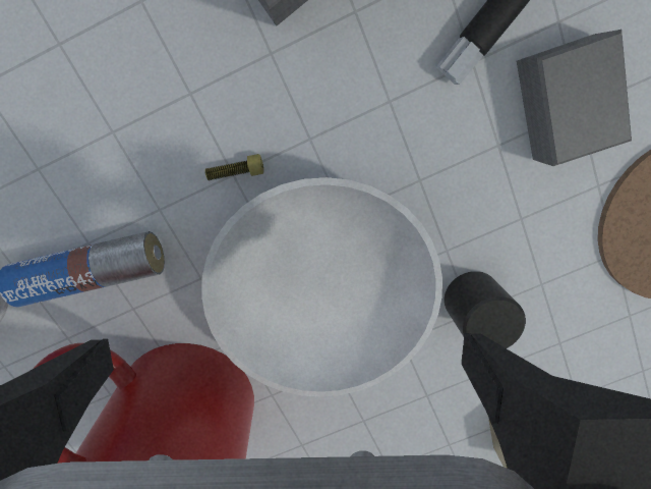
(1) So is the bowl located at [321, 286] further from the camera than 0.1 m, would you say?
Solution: Yes
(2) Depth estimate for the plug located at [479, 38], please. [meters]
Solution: 0.183 m
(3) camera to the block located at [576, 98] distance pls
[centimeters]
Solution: 18.5 cm
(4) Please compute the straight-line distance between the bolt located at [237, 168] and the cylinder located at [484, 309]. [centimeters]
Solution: 12.9 cm
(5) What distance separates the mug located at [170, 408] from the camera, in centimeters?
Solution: 19.2 cm
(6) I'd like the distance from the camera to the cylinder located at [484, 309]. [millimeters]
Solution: 204 mm
